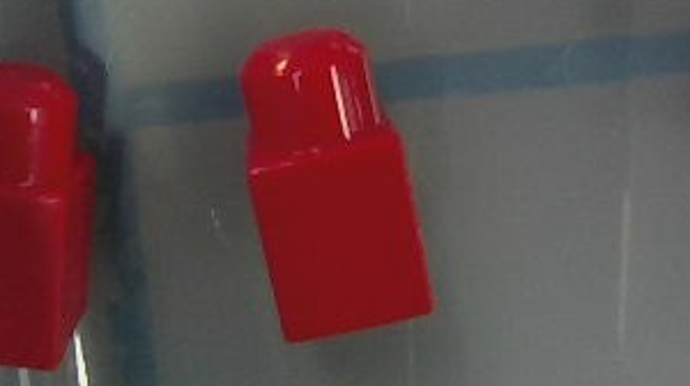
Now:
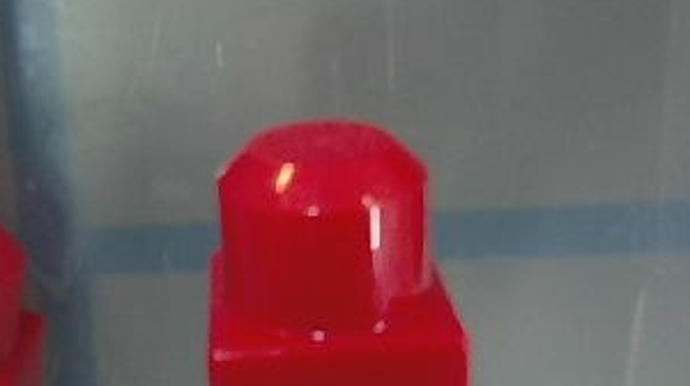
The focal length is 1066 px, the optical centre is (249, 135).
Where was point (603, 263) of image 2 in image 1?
[545, 96]
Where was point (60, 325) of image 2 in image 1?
[108, 170]
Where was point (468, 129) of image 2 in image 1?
out of view
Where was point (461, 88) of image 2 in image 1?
out of view
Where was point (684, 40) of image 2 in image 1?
out of view
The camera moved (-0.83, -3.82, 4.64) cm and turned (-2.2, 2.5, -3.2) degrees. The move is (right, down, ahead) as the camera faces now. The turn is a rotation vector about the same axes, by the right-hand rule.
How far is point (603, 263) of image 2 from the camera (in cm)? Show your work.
Match in image 1: (545, 96)
Lens distortion: small
With the camera's turn undone = (545, 96) rotated by (2.2, -2.5, 3.2) degrees = (499, 71)
Parallax in y = 71 − 263 = -192 px
Pixels from centre = 71 − 135 = -64 px
Depth = (focal length × move down − pixels from centre × move ahead) / parallax = (1066 × (-3.82) − (-64) × 4.64) / (-192) = (-4072.12 − (-296.96)) / (-192) = -3775.16 / (-192) = 19.7 cm
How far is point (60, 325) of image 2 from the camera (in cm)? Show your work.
Match in image 1: (108, 170)
Lens distortion: small
With the camera's turn undone = (108, 170) rotated by (2.2, -2.5, 3.2) degrees = (60, 120)
Parallax in y = 120 − 325 = -205 px
Pixels from centre = 120 − 135 = -15 px
Depth = (focal length × move down − pixels from centre × move ahead) / parallax = (1066 × (-3.82) − (-15) × 4.64) / (-205) = (-4072.12 − (-69.6)) / (-205) = -4002.52 / (-205) = 19.5 cm
